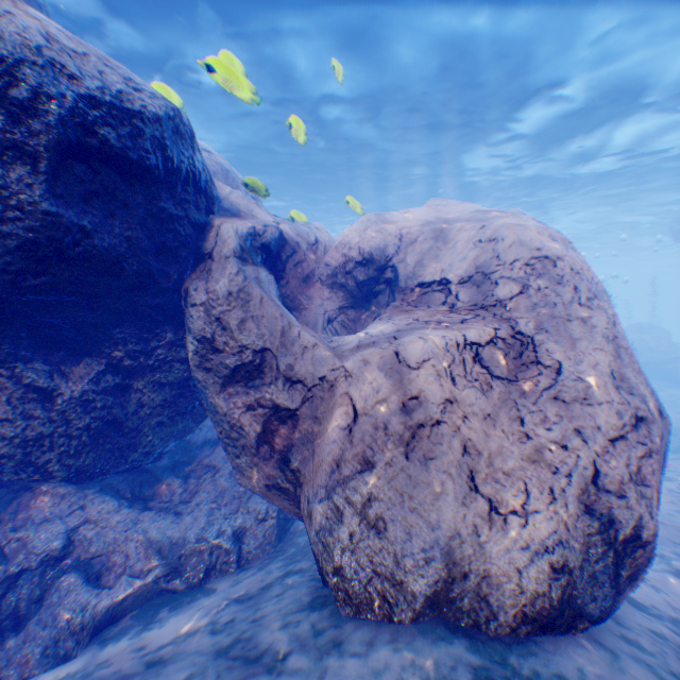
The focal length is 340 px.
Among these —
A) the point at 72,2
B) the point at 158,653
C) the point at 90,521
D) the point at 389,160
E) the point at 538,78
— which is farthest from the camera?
the point at 389,160

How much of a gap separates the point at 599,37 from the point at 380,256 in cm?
1114

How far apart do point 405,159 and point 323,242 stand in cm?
1468

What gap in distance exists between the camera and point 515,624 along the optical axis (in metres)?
2.87

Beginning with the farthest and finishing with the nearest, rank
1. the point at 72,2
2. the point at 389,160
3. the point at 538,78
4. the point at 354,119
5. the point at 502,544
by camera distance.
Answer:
the point at 389,160, the point at 354,119, the point at 538,78, the point at 72,2, the point at 502,544

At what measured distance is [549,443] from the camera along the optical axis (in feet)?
11.4

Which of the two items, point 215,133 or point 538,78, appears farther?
point 215,133

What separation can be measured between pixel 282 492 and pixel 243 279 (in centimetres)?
280

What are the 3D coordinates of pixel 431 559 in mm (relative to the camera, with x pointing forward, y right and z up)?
(3061, 827, -1975)

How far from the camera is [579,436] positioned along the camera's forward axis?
3443mm

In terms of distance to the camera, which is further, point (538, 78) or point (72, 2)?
point (538, 78)

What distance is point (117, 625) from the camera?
14.6ft

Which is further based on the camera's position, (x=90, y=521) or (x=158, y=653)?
(x=90, y=521)

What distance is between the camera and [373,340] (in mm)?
4512

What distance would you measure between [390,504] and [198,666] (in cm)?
205

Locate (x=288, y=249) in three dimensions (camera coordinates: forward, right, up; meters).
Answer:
(5.77, -0.87, 1.54)

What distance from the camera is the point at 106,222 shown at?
3699 mm

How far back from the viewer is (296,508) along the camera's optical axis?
438 cm

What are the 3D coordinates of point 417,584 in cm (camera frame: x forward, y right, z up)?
(299, 68, -216)

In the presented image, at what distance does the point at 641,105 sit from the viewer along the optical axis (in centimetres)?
1352

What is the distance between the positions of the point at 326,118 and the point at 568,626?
16866 millimetres

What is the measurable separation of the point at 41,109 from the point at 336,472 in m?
4.31

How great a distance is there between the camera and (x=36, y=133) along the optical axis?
301 centimetres
